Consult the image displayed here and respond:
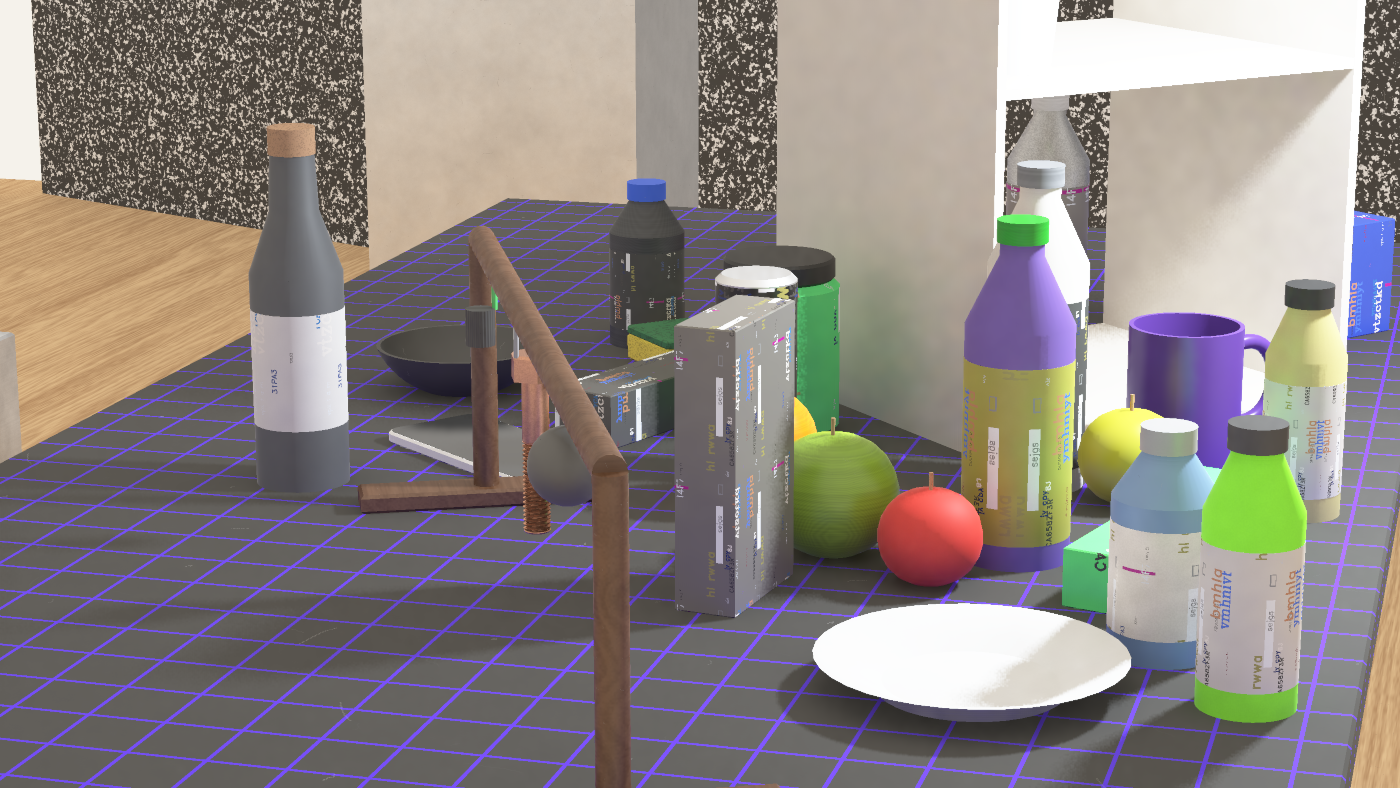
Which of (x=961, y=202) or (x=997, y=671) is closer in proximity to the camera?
(x=997, y=671)

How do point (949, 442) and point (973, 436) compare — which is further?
point (949, 442)

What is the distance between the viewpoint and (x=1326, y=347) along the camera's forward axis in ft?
5.781

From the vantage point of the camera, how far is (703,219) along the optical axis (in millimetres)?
2749

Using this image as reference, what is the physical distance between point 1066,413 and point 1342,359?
0.202 m

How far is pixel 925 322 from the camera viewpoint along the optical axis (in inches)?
77.25

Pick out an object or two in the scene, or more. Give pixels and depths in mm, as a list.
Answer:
- cap (480, 326): 1724 mm

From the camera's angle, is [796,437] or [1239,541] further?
[796,437]

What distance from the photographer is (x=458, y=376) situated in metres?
2.060

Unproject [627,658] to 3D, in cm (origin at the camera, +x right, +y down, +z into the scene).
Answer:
(-3.2, 11.8, 129.5)

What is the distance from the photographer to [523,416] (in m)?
1.640

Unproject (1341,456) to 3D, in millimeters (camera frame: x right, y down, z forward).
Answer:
(395, 38, 1788)

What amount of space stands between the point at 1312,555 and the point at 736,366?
1.276ft

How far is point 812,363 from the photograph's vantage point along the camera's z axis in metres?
1.954

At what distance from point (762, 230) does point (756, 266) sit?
2.686 feet

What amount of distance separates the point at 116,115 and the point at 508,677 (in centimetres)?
543.8

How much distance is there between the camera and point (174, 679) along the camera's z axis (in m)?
1.516

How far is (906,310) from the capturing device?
1981mm
